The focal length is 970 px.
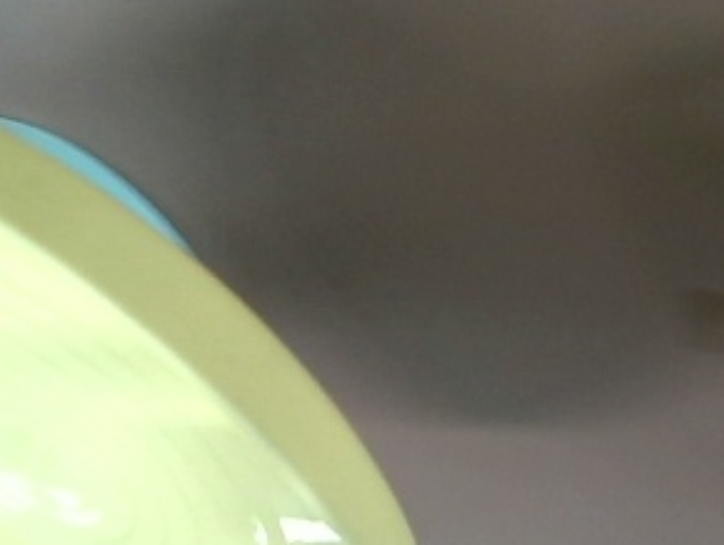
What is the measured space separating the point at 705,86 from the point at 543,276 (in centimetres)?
8.5

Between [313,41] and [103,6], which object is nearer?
[313,41]

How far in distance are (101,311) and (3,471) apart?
0.325 feet

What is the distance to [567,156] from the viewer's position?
0.282 m

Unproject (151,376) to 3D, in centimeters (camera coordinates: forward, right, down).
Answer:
(15.3, -3.2, 1.6)

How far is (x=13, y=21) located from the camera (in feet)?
1.227

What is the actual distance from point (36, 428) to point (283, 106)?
0.167 m

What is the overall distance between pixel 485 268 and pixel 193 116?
0.117m

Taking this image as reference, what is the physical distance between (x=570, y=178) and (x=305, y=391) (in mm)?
173

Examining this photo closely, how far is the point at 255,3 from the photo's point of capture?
31.2 cm

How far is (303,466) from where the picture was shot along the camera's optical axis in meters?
0.126

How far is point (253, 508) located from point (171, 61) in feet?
0.694

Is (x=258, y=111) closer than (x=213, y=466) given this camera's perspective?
No

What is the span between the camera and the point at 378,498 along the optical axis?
140 millimetres

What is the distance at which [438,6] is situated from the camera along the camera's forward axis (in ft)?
0.916

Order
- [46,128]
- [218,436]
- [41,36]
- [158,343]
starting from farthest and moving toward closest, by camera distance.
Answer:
[46,128] > [41,36] > [218,436] > [158,343]

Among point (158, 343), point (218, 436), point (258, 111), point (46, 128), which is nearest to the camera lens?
point (158, 343)

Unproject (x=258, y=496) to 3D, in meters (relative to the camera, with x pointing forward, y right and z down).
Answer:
(0.167, -0.017, 0.038)

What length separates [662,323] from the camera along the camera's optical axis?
295 millimetres

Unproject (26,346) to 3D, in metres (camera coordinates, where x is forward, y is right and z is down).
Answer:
(0.170, -0.056, 0.013)

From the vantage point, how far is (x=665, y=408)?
0.312m

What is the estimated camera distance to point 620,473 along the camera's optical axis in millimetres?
339

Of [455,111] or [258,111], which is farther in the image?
[258,111]
